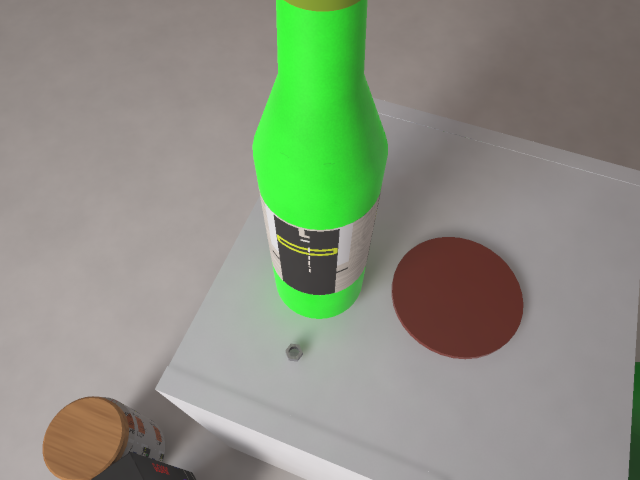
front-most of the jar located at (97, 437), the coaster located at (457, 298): the coaster
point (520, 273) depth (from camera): 0.34 m
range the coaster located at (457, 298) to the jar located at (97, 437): 0.34 m
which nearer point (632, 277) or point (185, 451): point (632, 277)
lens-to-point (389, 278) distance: 0.33 m
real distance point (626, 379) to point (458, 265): 0.12 m
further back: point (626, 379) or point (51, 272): point (51, 272)
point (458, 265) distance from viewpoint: 0.34 m
